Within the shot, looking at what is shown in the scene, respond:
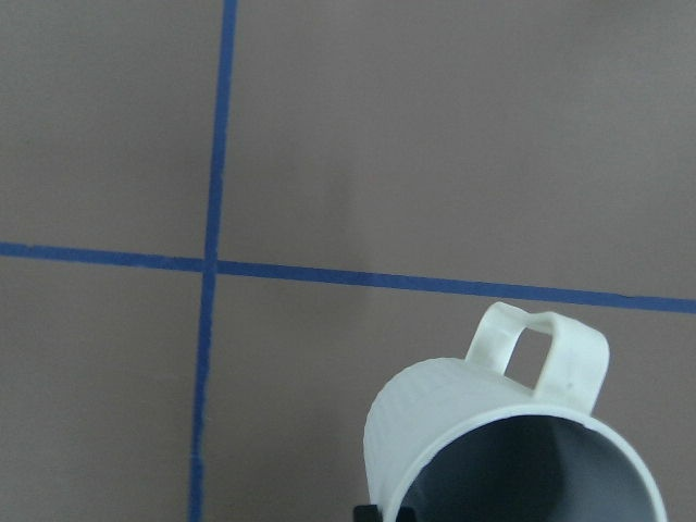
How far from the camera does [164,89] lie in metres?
0.374

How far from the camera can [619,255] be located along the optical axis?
367mm

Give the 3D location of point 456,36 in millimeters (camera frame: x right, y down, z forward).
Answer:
(79, -168, 373)

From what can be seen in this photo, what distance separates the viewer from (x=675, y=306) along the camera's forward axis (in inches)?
14.39

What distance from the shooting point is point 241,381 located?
36.6 centimetres

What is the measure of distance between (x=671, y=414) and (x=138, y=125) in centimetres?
44.1

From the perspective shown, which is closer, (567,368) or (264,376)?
(567,368)

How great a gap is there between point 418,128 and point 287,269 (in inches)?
5.52

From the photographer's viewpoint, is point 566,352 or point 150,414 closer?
point 566,352

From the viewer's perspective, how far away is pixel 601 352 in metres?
0.190

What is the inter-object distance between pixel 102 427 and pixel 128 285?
10.5cm

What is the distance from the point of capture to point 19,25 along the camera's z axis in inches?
14.81

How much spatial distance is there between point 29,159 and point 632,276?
45.0cm

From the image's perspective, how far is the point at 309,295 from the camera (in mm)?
368

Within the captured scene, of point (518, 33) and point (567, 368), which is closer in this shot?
point (567, 368)

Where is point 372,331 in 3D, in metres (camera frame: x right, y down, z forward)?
(0.017, 0.049, 0.366)

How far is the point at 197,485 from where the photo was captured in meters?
0.363

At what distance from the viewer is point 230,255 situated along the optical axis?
0.369 m

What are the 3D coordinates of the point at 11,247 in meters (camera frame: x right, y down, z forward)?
(-0.249, -0.012, 0.372)

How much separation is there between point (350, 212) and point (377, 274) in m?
0.049

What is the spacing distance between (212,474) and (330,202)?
0.701 ft
